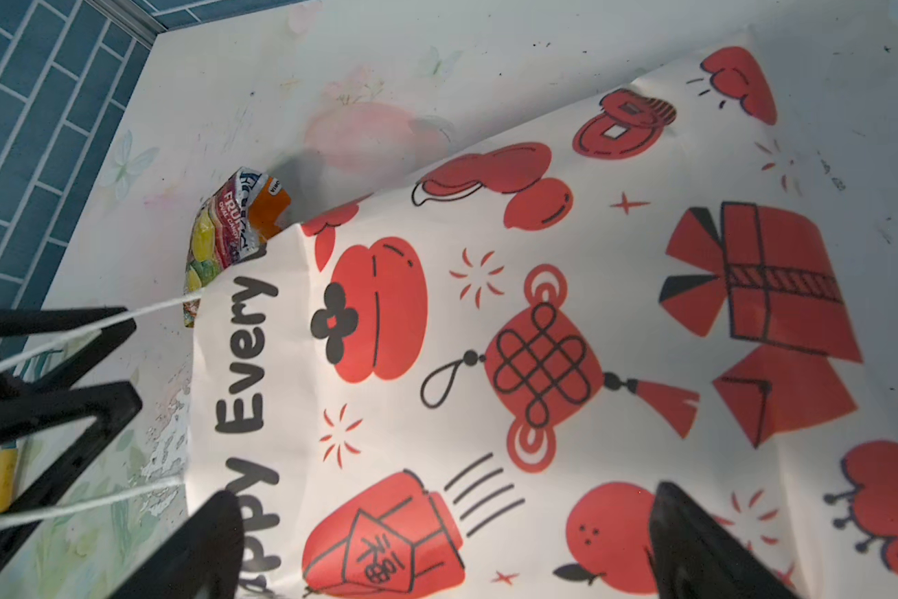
<question>What's the forward offset of the paper bag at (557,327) from the fingertips along the tool axis?
A. 5.2 cm
B. 8.9 cm
C. 15.2 cm</question>
<answer>B.</answer>
<question>Is the paper bag left or right of the robot hand?
A. right
B. left</question>
<answer>A.</answer>
